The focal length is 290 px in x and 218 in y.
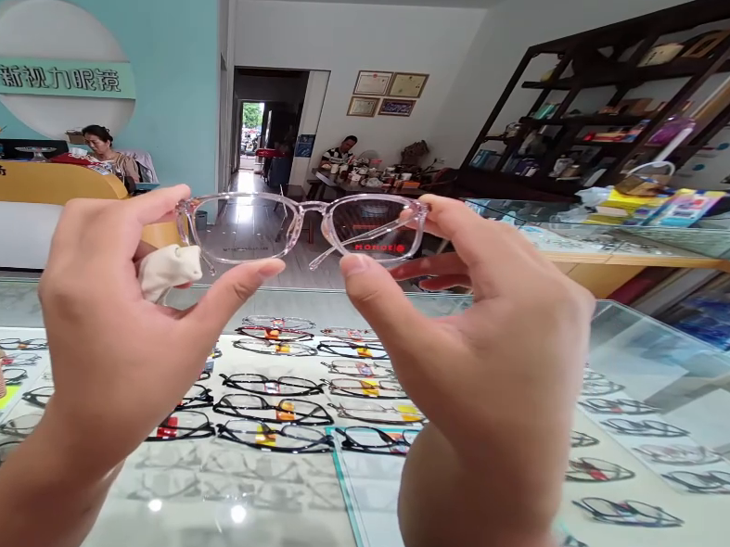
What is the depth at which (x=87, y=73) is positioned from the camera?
1696 millimetres

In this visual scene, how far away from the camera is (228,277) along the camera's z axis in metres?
0.125

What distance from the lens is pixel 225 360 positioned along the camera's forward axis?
644 mm

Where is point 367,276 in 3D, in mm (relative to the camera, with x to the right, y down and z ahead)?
(0, 2, 148)

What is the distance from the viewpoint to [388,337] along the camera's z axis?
14.1 centimetres

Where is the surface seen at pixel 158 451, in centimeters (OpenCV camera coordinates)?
(-34.2, 42.7, 42.0)

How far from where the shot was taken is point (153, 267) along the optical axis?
3.86 inches

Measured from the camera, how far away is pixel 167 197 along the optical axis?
4.35 inches

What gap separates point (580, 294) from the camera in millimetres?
156

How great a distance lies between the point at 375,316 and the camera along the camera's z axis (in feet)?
0.461

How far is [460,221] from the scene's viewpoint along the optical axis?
0.570ft

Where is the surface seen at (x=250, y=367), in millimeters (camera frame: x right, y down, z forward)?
(-261, 305, 660)

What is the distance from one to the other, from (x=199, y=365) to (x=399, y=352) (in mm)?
88
